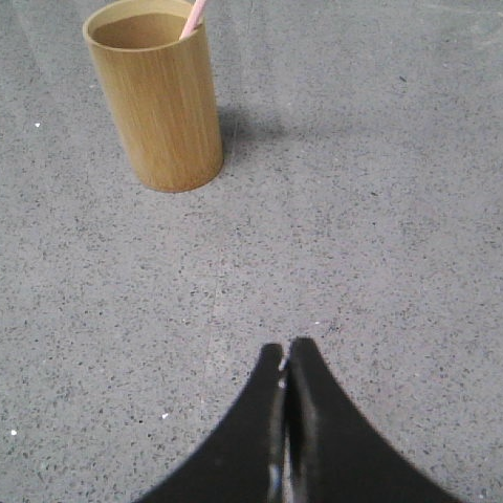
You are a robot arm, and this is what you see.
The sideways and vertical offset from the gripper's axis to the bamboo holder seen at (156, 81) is 9cm left and 5cm up.
